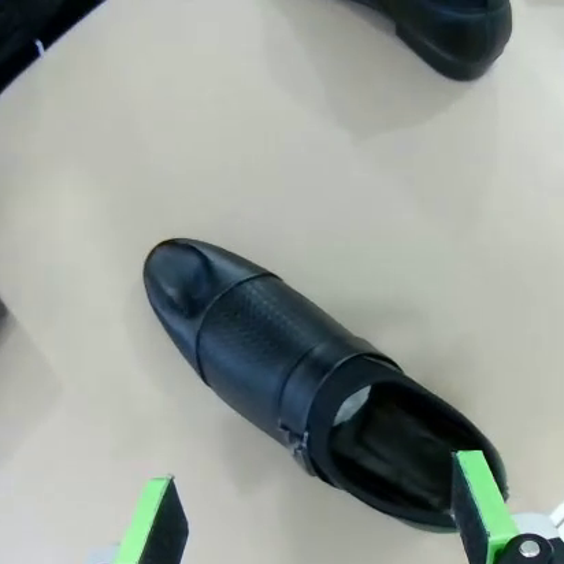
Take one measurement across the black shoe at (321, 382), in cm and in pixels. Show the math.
Actual size ≈ 7.3 cm
Endpoints: (277, 439), (357, 337)
Size in pixels = √((357 - 277)² + (439 - 337)²) = 130 px
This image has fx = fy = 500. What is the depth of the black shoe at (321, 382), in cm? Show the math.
Distance from the camera = focal length × actual size / size in pixels = 500 × 7.3 / 130 = 28.1 cm
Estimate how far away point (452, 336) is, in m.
0.342
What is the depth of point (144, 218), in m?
0.354
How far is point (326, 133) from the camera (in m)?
0.354
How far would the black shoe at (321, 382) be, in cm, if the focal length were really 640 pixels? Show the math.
Distance from the camera = focal length × actual size / size in pixels = 640 × 7.3 / 130 = 35.9 cm
